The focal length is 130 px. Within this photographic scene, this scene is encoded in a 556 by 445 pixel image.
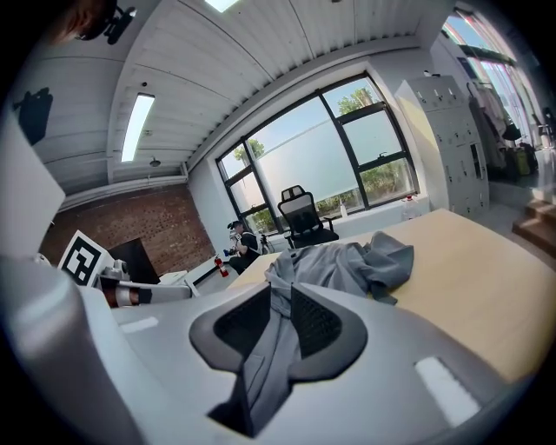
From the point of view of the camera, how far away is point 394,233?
1.377 feet

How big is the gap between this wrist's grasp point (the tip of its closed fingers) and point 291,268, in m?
0.397

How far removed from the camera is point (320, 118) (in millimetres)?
1795

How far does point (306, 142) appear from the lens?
201.4 cm

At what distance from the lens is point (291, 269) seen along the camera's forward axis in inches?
18.47

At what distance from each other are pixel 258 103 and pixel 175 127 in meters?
1.417

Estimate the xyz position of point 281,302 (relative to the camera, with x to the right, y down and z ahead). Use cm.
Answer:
(-0.2, 22.1, 31.8)

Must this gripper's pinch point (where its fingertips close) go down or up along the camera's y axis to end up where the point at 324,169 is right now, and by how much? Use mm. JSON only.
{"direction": "up", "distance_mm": 883}

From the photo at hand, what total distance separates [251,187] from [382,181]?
2.416 m

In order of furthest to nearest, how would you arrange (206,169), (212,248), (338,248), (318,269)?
(212,248), (206,169), (338,248), (318,269)

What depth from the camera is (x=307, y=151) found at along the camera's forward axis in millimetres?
2047

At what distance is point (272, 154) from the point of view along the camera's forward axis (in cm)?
230.2

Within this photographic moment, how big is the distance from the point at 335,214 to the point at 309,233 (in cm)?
72.7

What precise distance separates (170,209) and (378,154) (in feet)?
13.999

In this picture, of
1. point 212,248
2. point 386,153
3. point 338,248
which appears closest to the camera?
point 338,248

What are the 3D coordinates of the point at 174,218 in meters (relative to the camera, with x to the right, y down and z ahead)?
(-2.548, -0.034, 2.562)

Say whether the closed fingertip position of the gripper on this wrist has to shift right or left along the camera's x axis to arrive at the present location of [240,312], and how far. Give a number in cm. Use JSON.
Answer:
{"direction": "left", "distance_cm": 2.0}

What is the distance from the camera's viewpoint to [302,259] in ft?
1.593

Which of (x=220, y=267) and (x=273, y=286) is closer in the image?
(x=273, y=286)

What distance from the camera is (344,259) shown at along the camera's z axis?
0.352 meters

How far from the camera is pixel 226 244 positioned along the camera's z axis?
305.0cm

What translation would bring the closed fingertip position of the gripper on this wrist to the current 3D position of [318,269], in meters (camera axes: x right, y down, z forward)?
(0.119, 0.103, 0.280)

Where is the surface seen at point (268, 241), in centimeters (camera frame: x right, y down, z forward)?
(-28.4, 41.5, 252.5)

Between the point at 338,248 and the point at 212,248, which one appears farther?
the point at 212,248

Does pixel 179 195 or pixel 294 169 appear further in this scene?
pixel 179 195

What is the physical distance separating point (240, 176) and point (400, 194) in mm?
3009

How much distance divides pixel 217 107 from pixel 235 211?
83.11 inches
